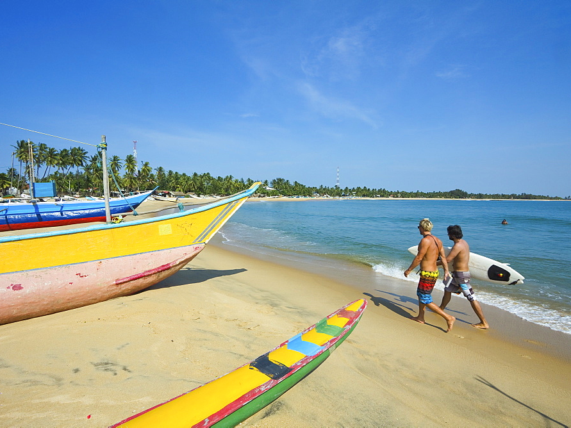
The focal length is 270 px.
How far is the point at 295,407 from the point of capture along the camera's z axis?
8.71ft

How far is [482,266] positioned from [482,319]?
1864 mm

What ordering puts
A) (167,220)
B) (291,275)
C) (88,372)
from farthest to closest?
(291,275) > (167,220) > (88,372)

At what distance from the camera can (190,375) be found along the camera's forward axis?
9.39 ft

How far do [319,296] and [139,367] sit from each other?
437cm

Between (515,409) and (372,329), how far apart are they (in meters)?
1.98

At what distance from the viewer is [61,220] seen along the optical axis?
13.4 m

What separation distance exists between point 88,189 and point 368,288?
70.4 metres

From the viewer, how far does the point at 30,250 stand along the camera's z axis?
377 centimetres

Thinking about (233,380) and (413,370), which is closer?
(233,380)

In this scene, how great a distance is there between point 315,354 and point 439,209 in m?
73.6

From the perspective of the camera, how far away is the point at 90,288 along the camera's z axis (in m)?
4.29

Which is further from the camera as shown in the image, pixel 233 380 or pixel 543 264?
pixel 543 264

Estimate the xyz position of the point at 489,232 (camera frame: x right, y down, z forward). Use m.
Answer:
(16.61, 1.58, 22.84)

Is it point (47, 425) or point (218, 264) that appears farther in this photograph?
point (218, 264)

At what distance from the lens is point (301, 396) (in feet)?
9.20

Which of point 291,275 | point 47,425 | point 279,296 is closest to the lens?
point 47,425

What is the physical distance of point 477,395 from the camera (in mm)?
3347

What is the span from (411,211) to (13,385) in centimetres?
5841

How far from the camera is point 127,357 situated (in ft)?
10.1

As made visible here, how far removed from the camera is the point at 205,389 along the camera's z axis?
2344mm

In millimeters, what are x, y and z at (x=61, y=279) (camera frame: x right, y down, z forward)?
(-3466, 1019, 3990)

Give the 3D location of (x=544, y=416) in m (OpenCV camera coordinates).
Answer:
(2.85, 2.24, 3.12)
